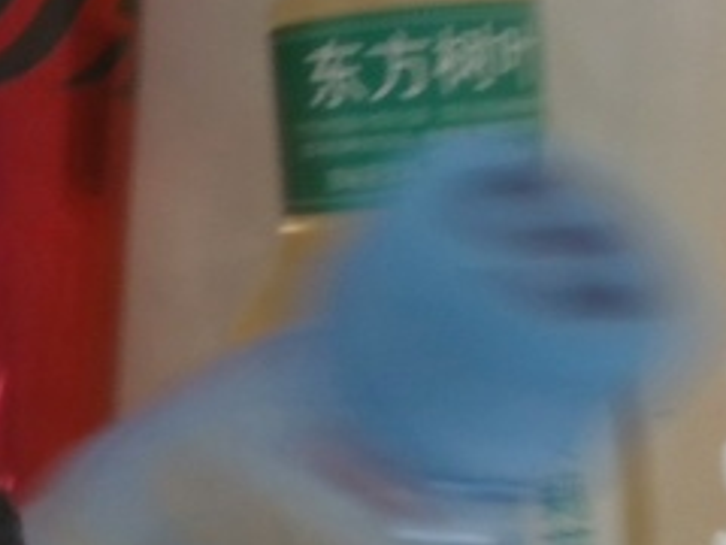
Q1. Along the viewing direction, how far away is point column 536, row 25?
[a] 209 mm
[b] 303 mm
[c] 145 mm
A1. a

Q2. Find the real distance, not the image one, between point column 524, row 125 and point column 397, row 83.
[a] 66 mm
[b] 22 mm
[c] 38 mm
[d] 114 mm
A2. b

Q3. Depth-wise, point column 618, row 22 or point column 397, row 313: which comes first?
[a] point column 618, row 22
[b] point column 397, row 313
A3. b

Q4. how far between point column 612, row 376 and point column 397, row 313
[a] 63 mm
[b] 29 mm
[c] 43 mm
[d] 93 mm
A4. b

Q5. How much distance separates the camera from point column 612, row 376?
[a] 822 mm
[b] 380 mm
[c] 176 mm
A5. c

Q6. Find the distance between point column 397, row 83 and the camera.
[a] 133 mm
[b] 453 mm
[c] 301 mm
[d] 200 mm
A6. d

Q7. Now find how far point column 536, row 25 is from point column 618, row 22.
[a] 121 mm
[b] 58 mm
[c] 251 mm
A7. b

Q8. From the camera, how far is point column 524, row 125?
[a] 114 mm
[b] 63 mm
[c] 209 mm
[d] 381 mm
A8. c

